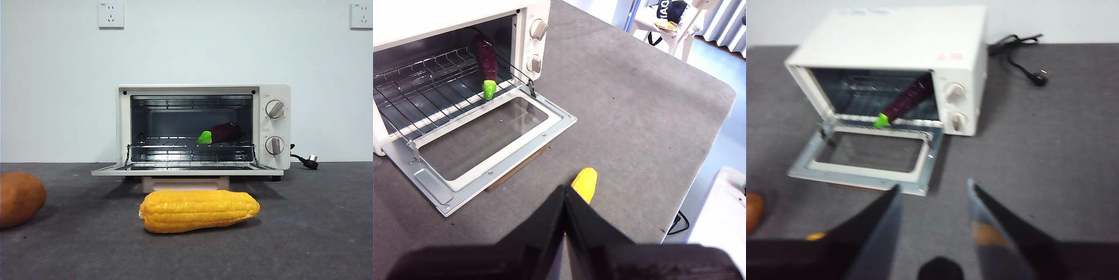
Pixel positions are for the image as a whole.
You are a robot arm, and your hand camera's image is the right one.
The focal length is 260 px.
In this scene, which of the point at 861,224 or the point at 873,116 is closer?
the point at 861,224

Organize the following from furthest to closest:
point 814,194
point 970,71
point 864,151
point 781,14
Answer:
point 781,14 → point 864,151 → point 814,194 → point 970,71

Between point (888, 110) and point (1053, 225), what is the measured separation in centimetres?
36.8

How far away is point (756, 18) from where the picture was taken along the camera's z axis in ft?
2.866

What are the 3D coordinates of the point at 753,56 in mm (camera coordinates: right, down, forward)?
(-646, -292, 927)

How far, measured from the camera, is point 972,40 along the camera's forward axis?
18.14 inches

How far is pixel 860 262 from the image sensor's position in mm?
75

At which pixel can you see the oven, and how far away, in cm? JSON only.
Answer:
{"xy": [921, 46], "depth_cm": 47.0}

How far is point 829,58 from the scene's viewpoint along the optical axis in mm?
482

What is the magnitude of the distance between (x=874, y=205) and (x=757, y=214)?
533 millimetres

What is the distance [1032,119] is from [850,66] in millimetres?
402

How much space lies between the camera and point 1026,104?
0.631 m

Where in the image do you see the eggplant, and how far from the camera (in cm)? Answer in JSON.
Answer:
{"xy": [906, 101], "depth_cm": 52.6}

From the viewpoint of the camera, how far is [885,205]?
0.338 feet

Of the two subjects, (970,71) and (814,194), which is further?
(814,194)

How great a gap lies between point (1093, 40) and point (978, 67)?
443 mm

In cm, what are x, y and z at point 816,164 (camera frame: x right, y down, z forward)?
(-25.1, 5.3, 54.8)

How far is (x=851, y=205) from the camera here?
527 millimetres

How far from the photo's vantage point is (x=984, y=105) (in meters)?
0.646
